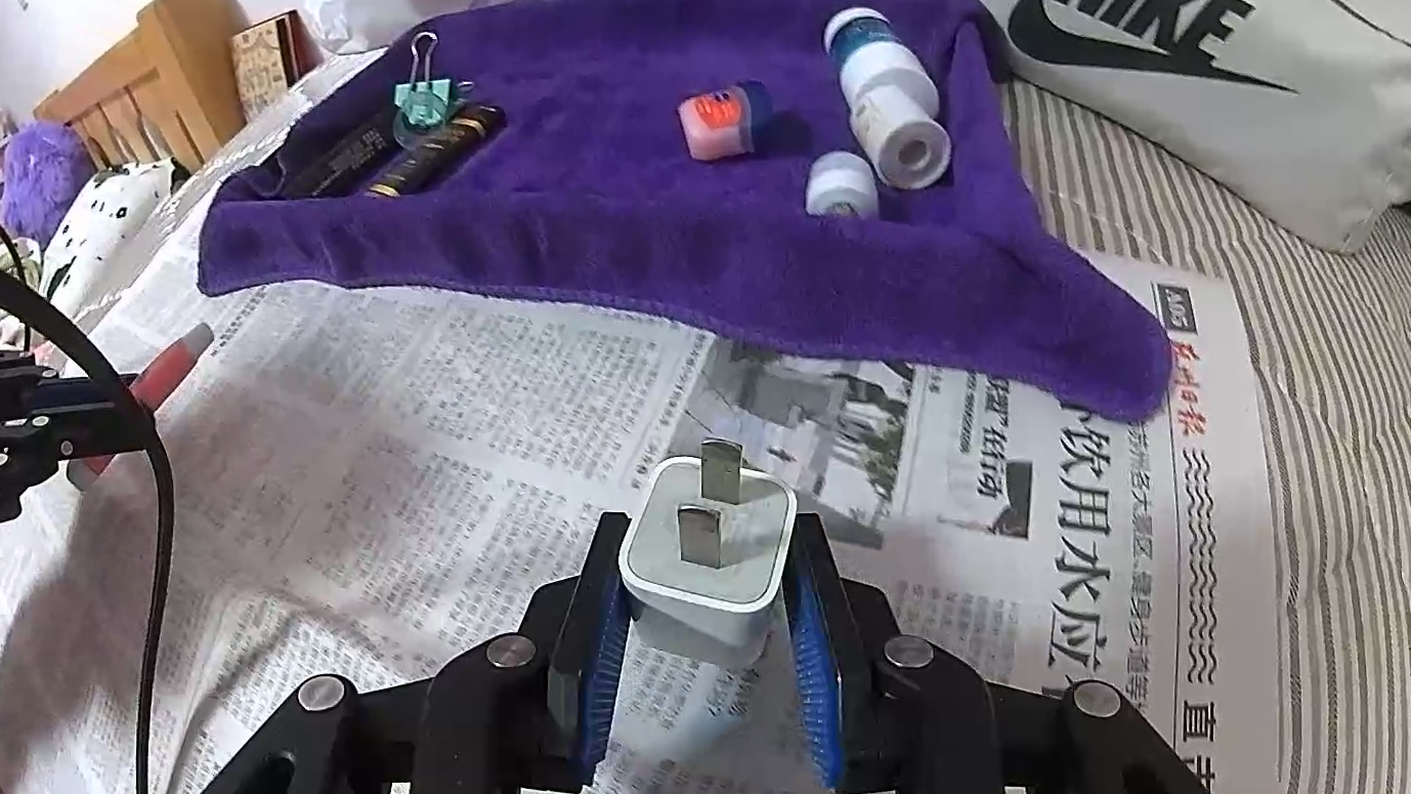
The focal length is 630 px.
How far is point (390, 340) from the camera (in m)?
0.204
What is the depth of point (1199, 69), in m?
0.190
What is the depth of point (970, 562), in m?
0.135
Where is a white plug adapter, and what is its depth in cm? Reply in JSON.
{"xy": [708, 575], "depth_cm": 9.7}
